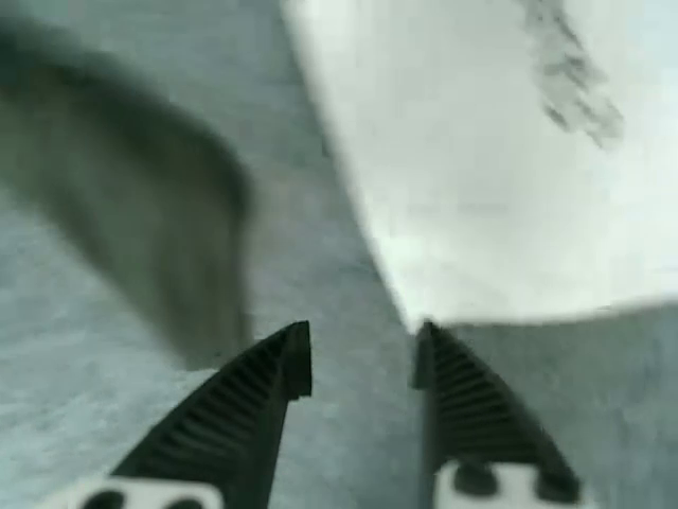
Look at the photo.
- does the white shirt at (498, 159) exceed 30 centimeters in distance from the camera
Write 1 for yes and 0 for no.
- 0
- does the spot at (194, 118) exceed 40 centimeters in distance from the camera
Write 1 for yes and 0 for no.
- 0
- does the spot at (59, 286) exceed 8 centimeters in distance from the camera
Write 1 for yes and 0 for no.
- 1
